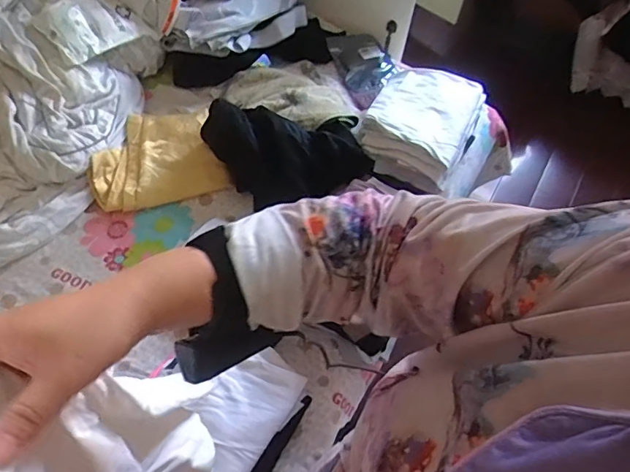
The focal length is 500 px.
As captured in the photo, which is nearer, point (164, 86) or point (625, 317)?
point (625, 317)

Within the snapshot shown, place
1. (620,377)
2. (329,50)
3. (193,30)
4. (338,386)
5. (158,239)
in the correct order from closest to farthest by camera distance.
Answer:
(620,377) < (338,386) < (158,239) < (193,30) < (329,50)

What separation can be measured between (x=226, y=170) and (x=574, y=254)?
932 mm

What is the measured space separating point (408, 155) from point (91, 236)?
2.262 ft

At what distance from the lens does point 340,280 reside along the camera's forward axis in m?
0.358

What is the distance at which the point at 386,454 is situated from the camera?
0.305 metres

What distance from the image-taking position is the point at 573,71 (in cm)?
191.6

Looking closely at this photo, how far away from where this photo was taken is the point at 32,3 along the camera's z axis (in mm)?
1068

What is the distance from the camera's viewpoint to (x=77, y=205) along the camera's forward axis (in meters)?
1.070

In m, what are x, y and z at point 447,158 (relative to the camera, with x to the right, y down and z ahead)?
(0.281, -0.163, 1.068)

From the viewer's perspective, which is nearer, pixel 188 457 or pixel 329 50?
pixel 188 457

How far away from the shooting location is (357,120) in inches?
45.78

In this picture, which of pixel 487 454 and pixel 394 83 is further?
pixel 394 83

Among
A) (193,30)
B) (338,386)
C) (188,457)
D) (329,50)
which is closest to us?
(188,457)

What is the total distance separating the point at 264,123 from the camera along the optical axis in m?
1.044

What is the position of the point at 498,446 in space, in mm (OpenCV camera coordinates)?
(84, 97, 231)

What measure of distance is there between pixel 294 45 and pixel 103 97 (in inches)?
18.81

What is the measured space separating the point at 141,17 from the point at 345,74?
509 mm

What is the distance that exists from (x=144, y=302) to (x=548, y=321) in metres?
0.225

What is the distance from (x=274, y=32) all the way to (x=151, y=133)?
1.302 feet

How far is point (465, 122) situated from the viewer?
1216mm

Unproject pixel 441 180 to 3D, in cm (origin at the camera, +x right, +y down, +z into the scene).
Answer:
(27.7, -12.2, 109.9)

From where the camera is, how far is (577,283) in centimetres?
24.8
